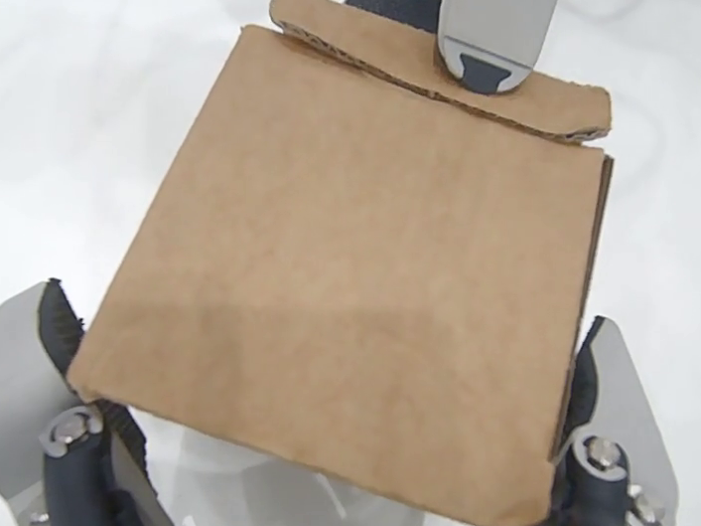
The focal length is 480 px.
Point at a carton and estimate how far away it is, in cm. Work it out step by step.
Pixel: (354, 263)
Opposite edges: (151, 204), (573, 346)
Size in pixels = sqrt((573 - 151)**2 + (346 - 204)**2) = 445 px
Physical size ~ 8.4 cm
Distance from the camera = focal length * physical size / size in pixels = 480 * 8.4 / 445 = 9.1 cm
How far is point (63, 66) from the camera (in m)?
0.184
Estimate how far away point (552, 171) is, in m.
0.098
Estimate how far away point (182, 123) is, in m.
0.181
